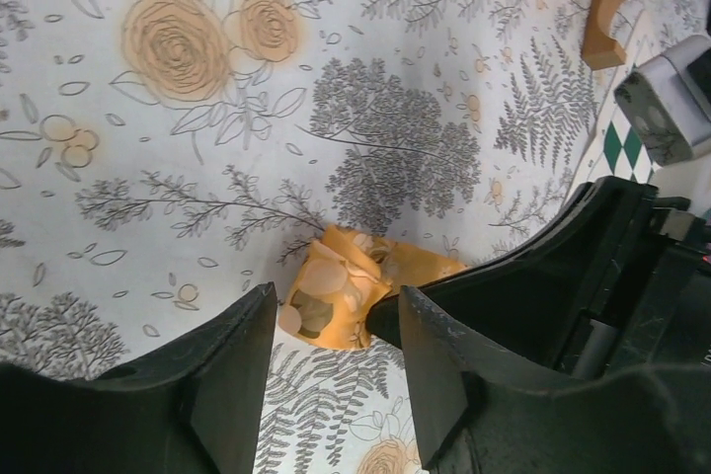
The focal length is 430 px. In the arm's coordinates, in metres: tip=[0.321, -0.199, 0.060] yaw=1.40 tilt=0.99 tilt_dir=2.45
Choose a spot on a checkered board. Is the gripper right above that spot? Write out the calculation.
Checkered board: pixel (617, 153)
Going straight down, the gripper lands at: (292, 284)
Offset right in the image: about 0.362 m
Offset up in the image: about 0.088 m
Image right, in the arm's axes = (cos(yaw), sin(yaw)) = (cos(1.40), sin(1.40)) = (0.170, 0.985)
Image up, in the arm's axes = (-sin(yaw), cos(yaw)) = (-0.985, 0.170)
Move = offset right * image right + offset up * image up = 0.362 * (0.170, 0.985) + 0.088 * (-0.985, 0.170) = (-0.025, 0.372) m
Target = tip + move = (0.321, -0.199) + (-0.025, 0.372) = (0.296, 0.173) m
Distance to move = sqrt((-0.025)^2 + 0.372^2) = 0.373 m
Lined up (within 0.02 m)? 0.373 >= 0.02, so no
